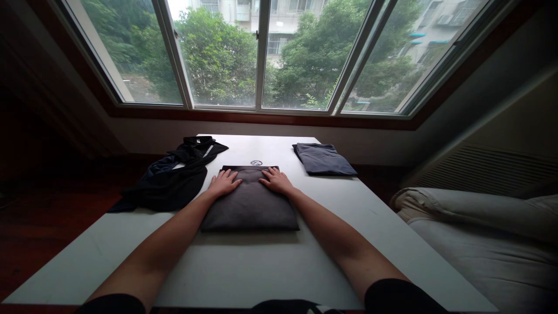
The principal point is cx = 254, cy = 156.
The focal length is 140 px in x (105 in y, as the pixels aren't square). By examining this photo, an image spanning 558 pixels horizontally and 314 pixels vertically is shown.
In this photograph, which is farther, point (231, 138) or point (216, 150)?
point (231, 138)

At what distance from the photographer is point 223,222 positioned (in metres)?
0.38

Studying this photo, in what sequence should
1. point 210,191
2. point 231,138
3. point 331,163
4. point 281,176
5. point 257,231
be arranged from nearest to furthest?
1. point 257,231
2. point 210,191
3. point 281,176
4. point 331,163
5. point 231,138

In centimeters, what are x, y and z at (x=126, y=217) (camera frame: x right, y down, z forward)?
(-39.5, 25.0, 41.8)

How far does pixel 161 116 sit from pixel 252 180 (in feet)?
5.01

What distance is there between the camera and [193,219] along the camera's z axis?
1.137ft

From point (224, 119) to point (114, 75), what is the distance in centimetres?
115.9

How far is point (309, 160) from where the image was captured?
687 millimetres

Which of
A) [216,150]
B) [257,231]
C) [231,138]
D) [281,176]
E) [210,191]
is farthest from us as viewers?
[231,138]

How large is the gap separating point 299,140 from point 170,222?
3.048 feet

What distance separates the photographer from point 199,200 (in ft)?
1.30

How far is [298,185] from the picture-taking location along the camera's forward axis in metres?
0.57

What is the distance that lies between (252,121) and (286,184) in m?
1.25

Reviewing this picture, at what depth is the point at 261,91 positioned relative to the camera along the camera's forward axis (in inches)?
46.44

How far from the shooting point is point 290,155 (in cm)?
78.9

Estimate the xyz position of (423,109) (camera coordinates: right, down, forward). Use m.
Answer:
(1.655, -0.608, 1.332)

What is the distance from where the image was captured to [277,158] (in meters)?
0.77

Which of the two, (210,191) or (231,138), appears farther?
(231,138)

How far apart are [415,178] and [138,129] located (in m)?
3.37

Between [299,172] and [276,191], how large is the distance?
0.23 m

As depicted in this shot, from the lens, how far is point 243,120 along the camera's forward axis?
1543 millimetres

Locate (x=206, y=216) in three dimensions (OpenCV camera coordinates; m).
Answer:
(-0.140, 0.232, 0.394)

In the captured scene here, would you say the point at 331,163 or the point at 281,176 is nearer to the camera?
the point at 281,176
